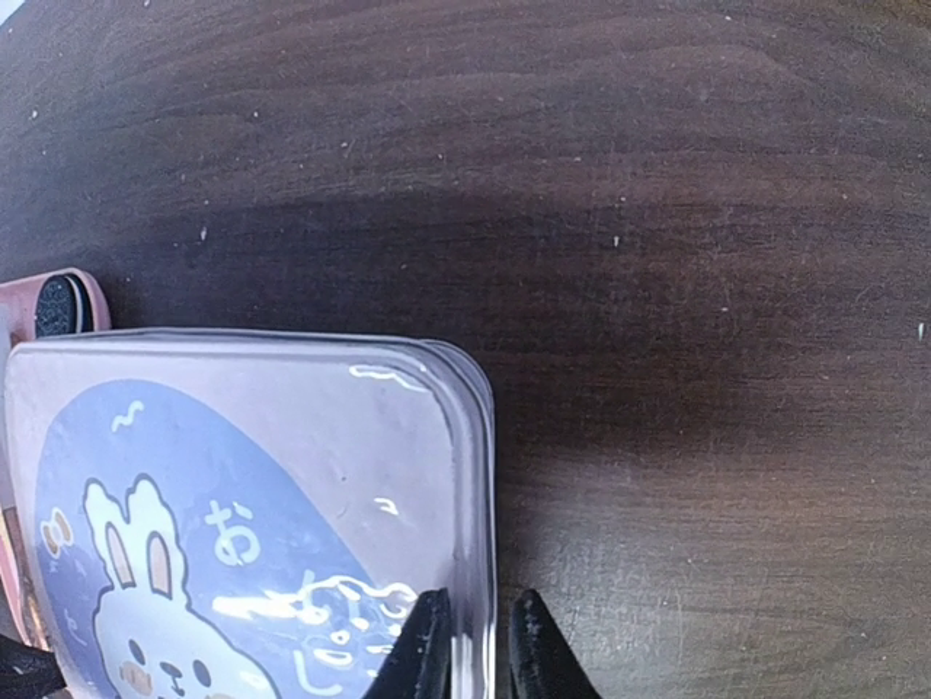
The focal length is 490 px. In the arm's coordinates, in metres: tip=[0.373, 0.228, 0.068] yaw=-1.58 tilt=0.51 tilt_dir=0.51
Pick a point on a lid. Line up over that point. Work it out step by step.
Lid: pixel (243, 503)
Spot straight below the gripper: (481, 610)
Error right in the picture ~ -0.053 m
Error up in the picture ~ 0.020 m
Picture right, in the arm's axes = (cos(yaw), sin(yaw)) = (cos(-1.58), sin(-1.58)) = (-0.009, -1.000)
Picture up, in the arm's axes = (-sin(yaw), cos(yaw)) = (1.000, -0.009)
Move = error right * picture right + error up * picture up = -0.053 * (-0.009, -1.000) + 0.020 * (1.000, -0.009) = (0.020, 0.053) m
New position = tip + move = (0.373, 0.228) + (0.020, 0.053) = (0.393, 0.281) m
Distance to move = sqrt(0.020**2 + 0.053**2) = 0.057 m
Lined up before moving (within 0.02 m)? 0.057 >= 0.02, so no
